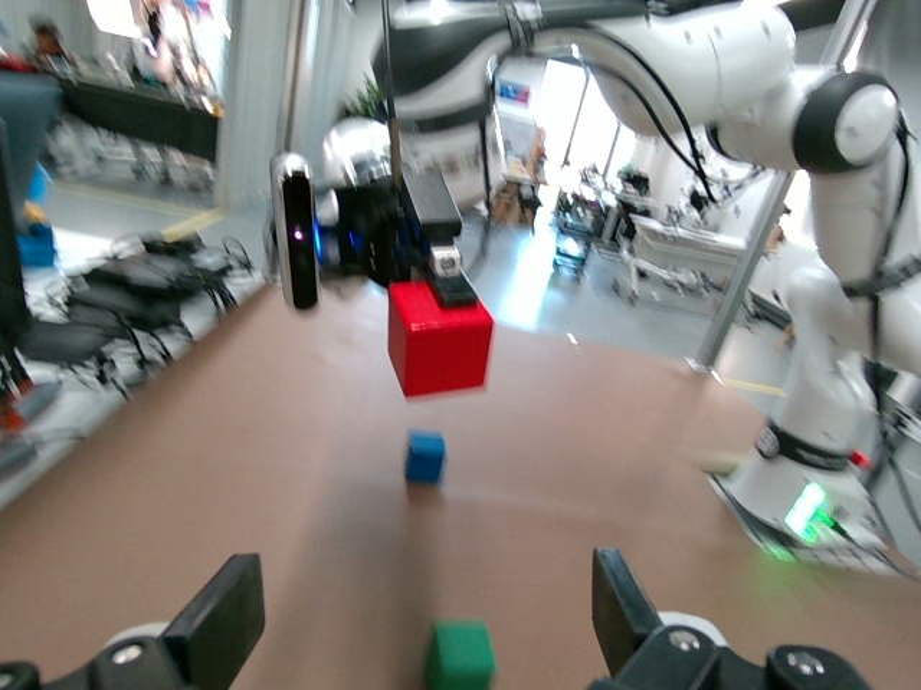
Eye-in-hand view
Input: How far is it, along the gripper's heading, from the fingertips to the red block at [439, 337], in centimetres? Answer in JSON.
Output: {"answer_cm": 13.1}
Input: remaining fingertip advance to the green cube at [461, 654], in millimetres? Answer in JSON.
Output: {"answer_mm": 296}
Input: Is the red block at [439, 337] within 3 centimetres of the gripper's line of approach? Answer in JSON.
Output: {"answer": false}
